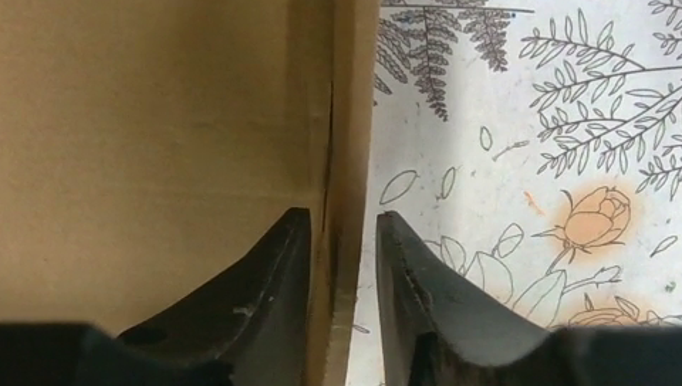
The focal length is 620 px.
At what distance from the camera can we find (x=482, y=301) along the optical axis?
9.1 centimetres

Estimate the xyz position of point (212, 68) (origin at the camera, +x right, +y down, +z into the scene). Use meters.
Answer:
(-0.032, -0.031, 0.151)

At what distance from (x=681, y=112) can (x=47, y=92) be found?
16.3 centimetres

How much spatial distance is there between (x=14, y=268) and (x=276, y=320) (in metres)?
0.107

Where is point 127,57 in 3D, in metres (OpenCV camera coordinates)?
(-0.053, -0.033, 0.149)

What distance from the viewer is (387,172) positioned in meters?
0.162

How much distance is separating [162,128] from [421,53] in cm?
6.8

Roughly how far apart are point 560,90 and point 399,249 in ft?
0.237

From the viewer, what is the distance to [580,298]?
17.5 cm

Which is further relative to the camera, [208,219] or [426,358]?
[208,219]

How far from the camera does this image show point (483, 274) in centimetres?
17.2

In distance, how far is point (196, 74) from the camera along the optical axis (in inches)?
5.97

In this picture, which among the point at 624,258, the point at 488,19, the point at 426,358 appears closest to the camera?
the point at 426,358

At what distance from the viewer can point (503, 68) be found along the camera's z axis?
0.155m

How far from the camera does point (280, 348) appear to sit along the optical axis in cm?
9.2

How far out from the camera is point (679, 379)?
33 millimetres

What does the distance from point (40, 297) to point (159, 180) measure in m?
0.046

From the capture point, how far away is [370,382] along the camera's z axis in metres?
0.181

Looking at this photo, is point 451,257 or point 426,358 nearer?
point 426,358

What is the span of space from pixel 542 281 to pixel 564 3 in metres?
0.076

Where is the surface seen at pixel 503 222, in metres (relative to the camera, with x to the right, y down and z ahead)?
(0.044, 0.008, 0.167)

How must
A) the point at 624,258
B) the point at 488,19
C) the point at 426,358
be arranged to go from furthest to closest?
the point at 624,258 → the point at 488,19 → the point at 426,358

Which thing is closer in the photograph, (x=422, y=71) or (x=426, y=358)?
(x=426, y=358)
